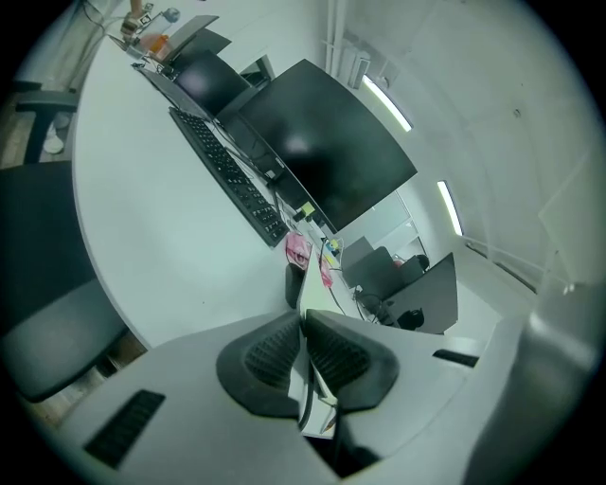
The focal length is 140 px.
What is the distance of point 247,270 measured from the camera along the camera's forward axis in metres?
0.174

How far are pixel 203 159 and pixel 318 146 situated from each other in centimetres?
35.4

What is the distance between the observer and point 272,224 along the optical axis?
0.962 ft

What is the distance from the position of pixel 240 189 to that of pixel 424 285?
74.3 centimetres

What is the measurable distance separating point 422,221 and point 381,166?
3817 mm

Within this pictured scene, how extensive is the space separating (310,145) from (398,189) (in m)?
3.414

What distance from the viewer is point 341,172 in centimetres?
43.5

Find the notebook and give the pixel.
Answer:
(309,284)

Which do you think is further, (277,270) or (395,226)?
(395,226)

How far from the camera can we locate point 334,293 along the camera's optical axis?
1.463 feet

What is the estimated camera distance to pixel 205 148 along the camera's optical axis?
232 mm

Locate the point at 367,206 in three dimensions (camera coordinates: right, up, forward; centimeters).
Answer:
(21.7, 11.0, 44.5)

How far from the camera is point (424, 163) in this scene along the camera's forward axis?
8.441 feet

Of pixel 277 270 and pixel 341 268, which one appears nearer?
pixel 277 270

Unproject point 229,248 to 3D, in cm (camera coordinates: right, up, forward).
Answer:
(-9.1, -1.1, 16.9)

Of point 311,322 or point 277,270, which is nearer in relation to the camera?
point 311,322

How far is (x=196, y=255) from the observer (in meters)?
0.121

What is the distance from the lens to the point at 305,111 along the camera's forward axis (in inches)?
15.76
